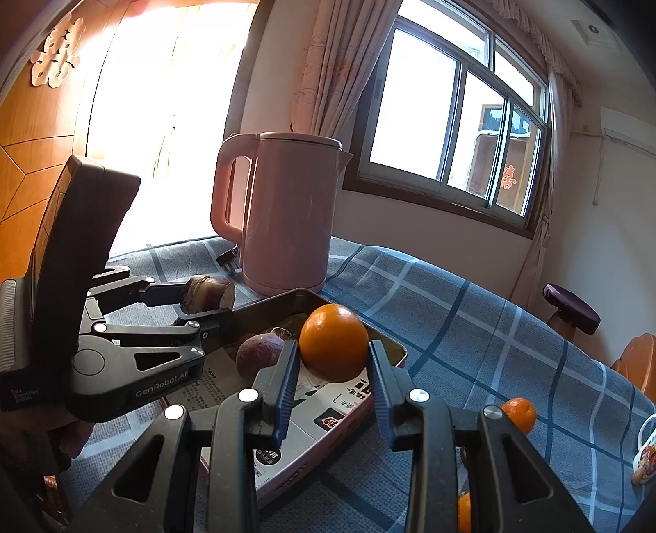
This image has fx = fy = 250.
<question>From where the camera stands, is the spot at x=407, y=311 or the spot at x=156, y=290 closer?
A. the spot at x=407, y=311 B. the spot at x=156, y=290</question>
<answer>B</answer>
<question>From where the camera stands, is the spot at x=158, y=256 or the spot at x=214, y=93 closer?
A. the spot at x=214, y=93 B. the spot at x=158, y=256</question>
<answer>B</answer>
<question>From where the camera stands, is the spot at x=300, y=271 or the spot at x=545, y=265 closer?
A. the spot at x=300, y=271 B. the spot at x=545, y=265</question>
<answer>A</answer>
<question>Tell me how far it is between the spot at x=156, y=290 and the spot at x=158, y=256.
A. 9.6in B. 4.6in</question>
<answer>A</answer>
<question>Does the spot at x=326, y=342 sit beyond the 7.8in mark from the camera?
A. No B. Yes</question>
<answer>A</answer>
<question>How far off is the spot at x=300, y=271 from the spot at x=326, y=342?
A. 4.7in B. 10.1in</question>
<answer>B</answer>
